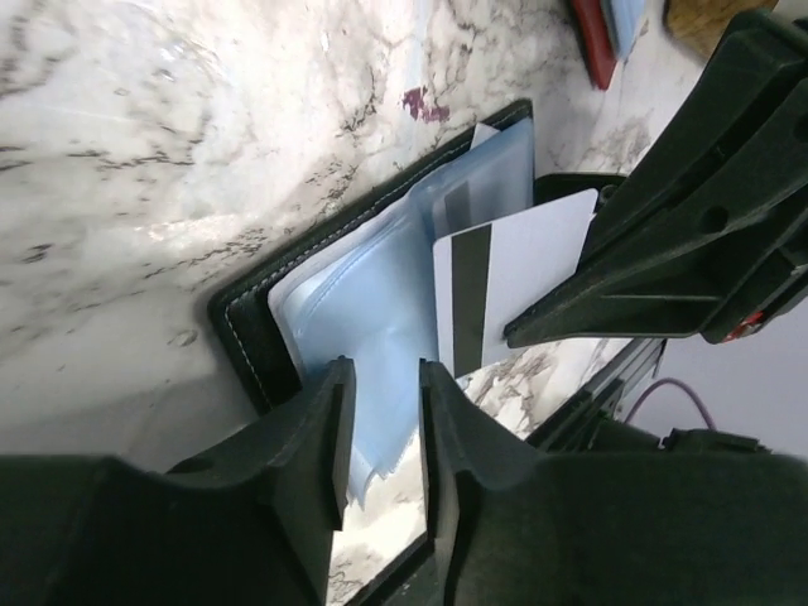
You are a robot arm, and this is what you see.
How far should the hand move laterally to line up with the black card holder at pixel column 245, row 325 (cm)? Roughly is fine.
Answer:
3 centimetres to the left
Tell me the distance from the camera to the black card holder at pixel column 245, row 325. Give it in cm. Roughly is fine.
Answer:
approximately 12 centimetres
